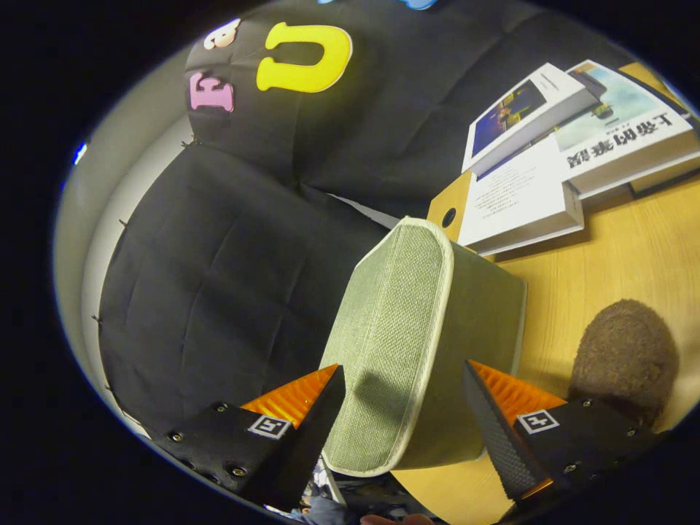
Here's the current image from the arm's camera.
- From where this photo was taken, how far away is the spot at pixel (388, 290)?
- 18.7 centimetres, roughly.
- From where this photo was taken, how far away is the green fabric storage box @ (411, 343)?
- 15.8 centimetres, roughly.
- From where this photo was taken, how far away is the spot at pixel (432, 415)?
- 14.3 centimetres, roughly.
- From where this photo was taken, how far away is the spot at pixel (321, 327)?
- 92.2 centimetres, roughly.
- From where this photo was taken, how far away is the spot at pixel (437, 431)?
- 13.9 centimetres, roughly.
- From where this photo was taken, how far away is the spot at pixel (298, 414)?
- 8.2 centimetres, roughly.
